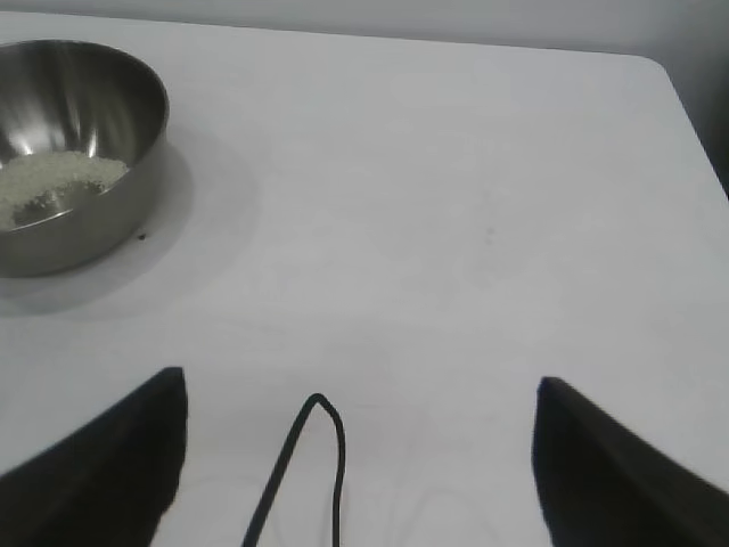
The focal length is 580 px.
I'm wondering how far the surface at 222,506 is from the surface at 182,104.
38.6cm

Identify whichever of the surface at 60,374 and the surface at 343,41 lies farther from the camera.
The surface at 343,41

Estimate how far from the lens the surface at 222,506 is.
31.8cm

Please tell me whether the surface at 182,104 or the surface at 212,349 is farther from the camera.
The surface at 182,104

